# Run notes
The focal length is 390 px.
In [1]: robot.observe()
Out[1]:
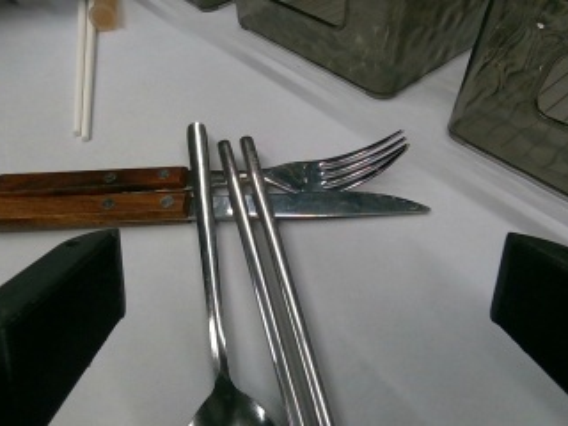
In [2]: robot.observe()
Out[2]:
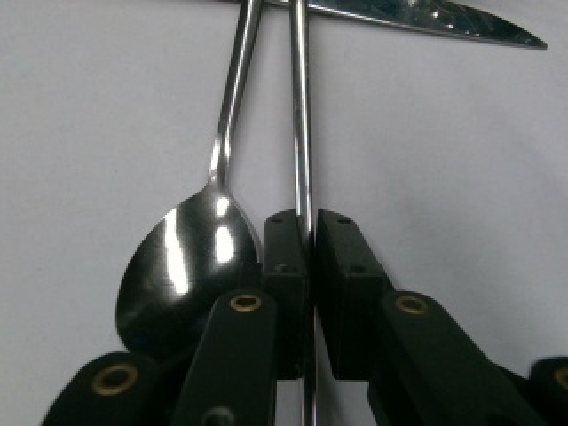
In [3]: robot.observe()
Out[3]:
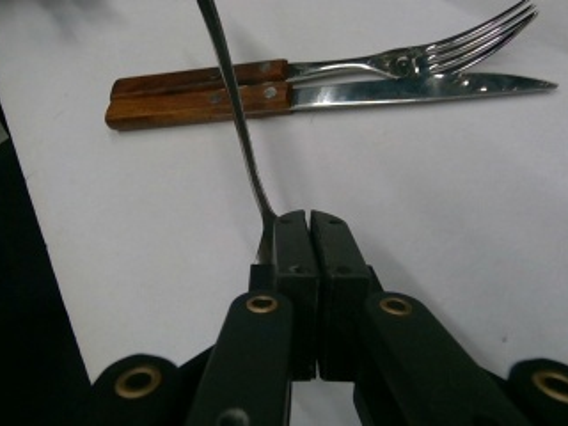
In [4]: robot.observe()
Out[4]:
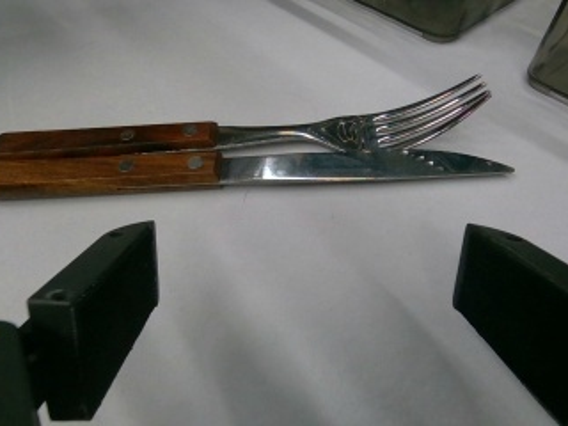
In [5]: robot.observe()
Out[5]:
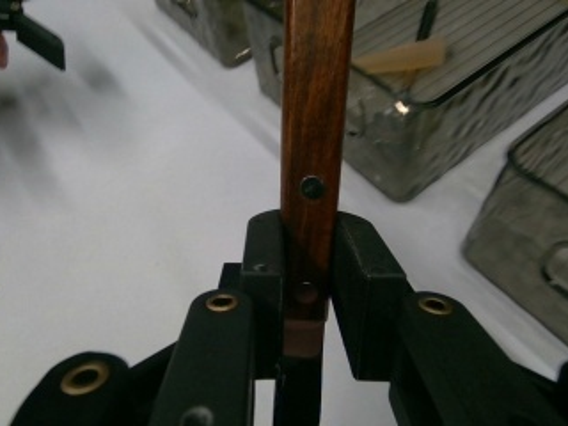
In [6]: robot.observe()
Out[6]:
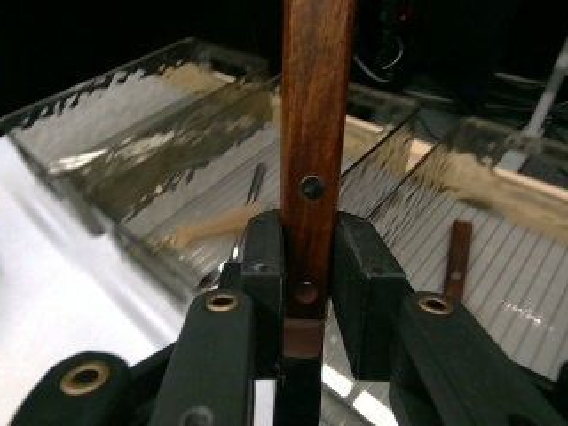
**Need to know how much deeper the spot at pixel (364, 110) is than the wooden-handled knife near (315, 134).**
Depth difference is 311 mm.

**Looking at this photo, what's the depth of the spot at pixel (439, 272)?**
I'd estimate 310 mm.

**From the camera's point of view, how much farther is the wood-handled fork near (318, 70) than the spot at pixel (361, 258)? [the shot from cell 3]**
Close to 99 mm.

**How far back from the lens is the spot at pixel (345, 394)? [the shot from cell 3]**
The camera is 117 mm from the spot at pixel (345, 394).

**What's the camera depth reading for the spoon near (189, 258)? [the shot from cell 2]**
Approximately 93 mm.

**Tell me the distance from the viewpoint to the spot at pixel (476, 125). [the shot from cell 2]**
The camera is 123 mm from the spot at pixel (476, 125).

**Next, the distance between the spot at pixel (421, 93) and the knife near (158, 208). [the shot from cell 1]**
Close to 166 mm.

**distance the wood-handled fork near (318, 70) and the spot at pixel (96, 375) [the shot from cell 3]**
The distance is about 160 mm.

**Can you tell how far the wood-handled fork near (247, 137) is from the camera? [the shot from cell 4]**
154 mm, roughly.

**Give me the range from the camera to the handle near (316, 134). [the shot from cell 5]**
Roughly 79 mm.

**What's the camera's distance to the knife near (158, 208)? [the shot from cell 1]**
Looks like 167 mm.

